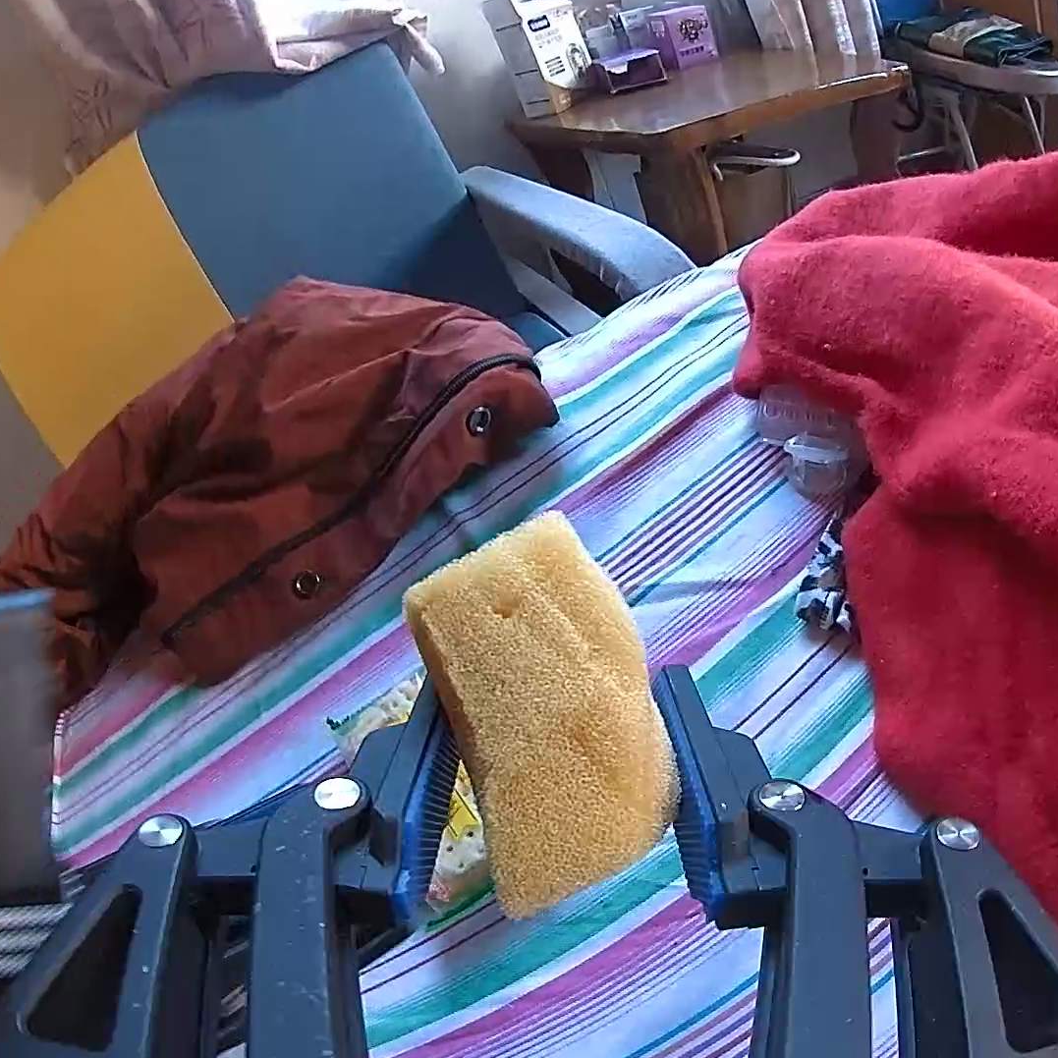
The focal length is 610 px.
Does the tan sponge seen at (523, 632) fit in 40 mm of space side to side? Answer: Yes.
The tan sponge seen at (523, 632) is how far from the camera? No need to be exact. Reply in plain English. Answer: About 89 mm from the camera.
